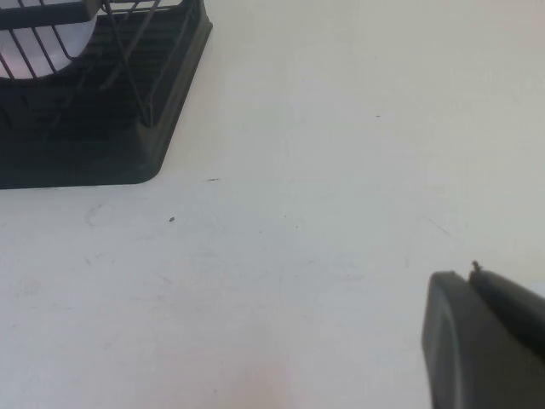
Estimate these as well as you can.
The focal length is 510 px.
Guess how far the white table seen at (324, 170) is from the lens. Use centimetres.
Maybe 37.3 centimetres.
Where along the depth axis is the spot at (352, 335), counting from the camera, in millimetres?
Estimated at 265 millimetres.
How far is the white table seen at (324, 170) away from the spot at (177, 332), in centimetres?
About 16.1 centimetres, straight-line.
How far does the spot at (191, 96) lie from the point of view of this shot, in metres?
0.484 metres or so.
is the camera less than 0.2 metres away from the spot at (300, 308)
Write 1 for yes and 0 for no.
0
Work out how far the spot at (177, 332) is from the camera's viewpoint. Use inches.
Roughly 11.0 inches from the viewpoint.
